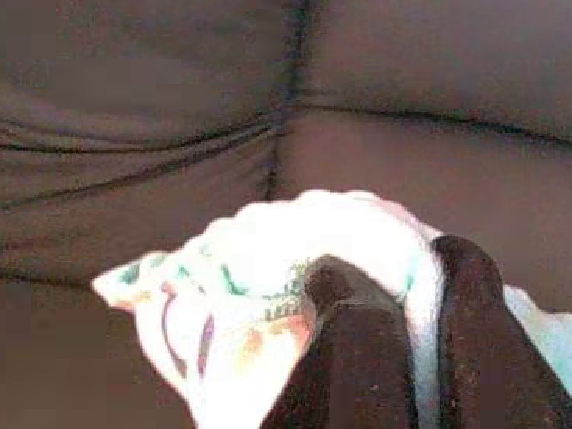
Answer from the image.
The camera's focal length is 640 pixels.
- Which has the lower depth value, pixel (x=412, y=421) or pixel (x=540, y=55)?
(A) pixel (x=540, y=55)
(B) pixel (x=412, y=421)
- (B) pixel (x=412, y=421)
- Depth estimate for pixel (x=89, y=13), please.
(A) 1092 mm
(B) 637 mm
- (B) 637 mm
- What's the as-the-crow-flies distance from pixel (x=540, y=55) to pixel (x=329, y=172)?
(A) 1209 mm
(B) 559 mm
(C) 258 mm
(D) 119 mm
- (C) 258 mm
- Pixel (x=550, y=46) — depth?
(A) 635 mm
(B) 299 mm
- (A) 635 mm
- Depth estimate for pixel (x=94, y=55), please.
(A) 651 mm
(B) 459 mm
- (A) 651 mm
